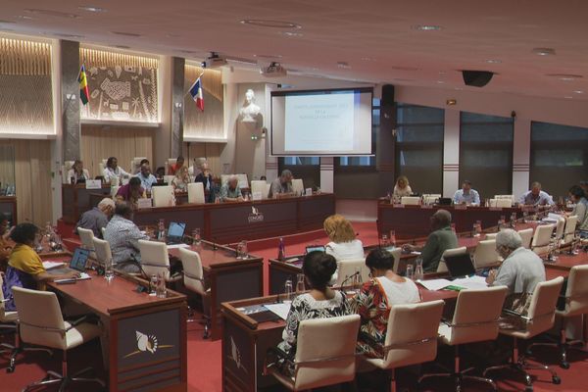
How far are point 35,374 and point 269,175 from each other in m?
11.7

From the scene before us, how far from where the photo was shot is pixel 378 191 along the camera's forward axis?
47.4ft

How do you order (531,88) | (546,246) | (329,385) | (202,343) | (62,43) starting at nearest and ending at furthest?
(329,385) → (202,343) → (546,246) → (531,88) → (62,43)

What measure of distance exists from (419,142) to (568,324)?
905 centimetres

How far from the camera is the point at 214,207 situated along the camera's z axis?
9500 millimetres

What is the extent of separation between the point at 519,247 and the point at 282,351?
2183 mm

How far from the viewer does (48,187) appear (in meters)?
12.6

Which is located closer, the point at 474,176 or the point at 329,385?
the point at 329,385

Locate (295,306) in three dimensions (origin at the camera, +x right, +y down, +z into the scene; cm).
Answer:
(1, 63, 335)

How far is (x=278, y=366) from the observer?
11.4ft

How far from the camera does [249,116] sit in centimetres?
1588

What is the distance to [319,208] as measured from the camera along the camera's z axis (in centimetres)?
1208

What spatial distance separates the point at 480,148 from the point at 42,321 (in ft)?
37.4

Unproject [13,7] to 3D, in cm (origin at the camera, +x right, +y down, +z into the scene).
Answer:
(-235, -158, 489)

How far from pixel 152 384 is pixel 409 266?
86.9 inches

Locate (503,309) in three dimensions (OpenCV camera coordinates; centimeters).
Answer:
(161, 87, 448)

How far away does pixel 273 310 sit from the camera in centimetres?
380

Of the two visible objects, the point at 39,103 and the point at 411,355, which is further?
the point at 39,103

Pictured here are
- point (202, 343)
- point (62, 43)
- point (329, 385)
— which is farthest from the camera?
point (62, 43)

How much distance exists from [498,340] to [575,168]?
8.88 m

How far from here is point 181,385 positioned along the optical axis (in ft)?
13.2

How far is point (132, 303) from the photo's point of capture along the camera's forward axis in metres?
3.88

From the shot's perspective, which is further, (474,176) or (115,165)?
(474,176)
